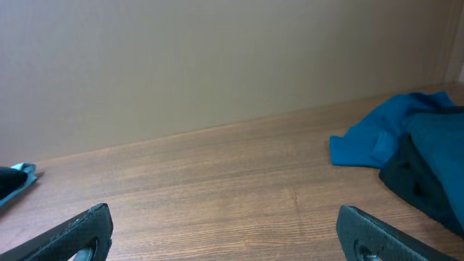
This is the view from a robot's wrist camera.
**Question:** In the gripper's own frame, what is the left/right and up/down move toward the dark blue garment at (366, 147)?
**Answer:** right: 9.2 in, down: 4.9 in

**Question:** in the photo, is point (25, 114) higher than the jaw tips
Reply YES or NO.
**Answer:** YES

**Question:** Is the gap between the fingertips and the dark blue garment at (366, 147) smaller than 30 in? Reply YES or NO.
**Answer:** YES

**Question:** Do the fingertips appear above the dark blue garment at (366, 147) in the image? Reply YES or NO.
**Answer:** NO

